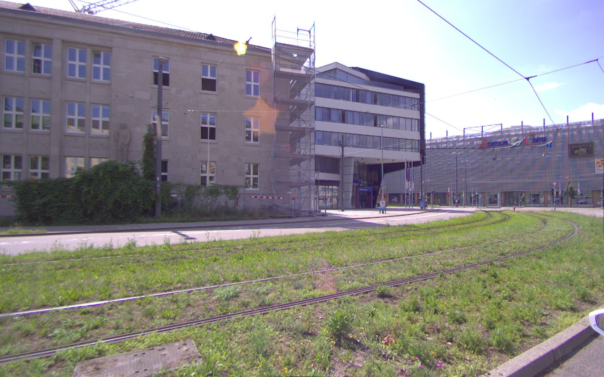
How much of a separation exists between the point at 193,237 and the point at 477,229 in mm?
12712

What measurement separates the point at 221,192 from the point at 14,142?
1323cm

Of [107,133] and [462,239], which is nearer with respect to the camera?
[462,239]

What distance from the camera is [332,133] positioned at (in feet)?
165

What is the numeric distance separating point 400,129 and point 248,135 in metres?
34.1

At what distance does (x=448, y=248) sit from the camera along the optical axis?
9108 millimetres

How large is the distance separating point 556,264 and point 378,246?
404 cm

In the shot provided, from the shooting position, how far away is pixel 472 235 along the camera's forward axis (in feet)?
38.7

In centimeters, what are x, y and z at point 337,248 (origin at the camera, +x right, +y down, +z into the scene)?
(94, 155, 867)

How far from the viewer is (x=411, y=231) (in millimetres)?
13620

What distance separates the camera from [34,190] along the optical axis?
591 inches

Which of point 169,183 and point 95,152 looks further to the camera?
point 95,152

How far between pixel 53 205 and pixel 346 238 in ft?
47.3

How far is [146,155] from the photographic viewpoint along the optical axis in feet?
60.2

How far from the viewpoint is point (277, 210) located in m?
22.6

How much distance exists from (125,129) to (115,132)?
2.20 feet

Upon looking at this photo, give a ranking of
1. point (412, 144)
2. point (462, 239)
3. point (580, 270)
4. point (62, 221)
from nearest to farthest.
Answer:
1. point (580, 270)
2. point (462, 239)
3. point (62, 221)
4. point (412, 144)

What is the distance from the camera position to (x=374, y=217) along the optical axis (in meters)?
24.5

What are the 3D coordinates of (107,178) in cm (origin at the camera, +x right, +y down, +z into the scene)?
(-1001, -58, 1571)

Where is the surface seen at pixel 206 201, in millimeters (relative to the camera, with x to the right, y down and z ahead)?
(-6101, 667, 19260)

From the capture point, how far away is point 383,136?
176 ft

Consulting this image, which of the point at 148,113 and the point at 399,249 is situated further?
the point at 148,113

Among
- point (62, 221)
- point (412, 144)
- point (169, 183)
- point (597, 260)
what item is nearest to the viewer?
point (597, 260)
